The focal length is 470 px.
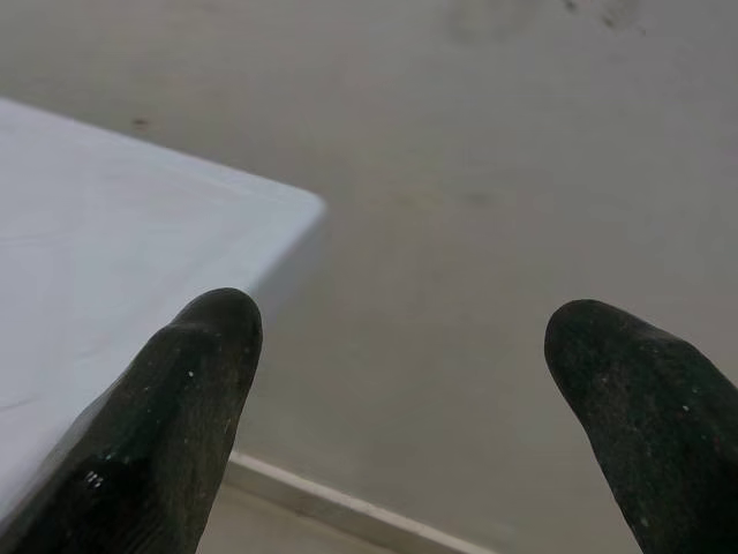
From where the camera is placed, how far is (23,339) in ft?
0.683

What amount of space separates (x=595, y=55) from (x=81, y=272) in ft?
1.445

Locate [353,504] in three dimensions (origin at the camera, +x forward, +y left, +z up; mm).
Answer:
(853, 43, -420)

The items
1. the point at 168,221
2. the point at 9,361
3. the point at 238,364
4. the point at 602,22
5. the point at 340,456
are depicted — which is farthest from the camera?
the point at 340,456

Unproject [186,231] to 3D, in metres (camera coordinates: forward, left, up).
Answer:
(0.308, 0.126, 0.029)

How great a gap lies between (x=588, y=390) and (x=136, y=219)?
30.6 cm

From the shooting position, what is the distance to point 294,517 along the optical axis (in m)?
0.888

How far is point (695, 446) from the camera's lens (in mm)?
62

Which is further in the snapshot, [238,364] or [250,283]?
[250,283]

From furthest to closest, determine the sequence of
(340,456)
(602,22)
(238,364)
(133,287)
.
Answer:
(340,456) > (602,22) > (133,287) > (238,364)

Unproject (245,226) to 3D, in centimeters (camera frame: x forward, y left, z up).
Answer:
(32.5, 9.1, 3.4)

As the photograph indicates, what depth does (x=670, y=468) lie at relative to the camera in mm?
66

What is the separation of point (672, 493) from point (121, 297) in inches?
9.89

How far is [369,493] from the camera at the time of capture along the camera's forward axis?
2.763ft

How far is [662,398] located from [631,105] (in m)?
0.445

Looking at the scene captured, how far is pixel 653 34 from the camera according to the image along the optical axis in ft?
1.313

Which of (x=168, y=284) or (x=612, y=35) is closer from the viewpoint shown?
(x=168, y=284)

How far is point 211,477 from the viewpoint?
0.076 meters

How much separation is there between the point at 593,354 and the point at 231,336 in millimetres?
66

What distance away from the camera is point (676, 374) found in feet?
0.225

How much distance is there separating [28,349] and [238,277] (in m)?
0.106

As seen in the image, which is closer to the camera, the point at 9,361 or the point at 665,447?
the point at 665,447

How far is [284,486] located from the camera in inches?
34.24
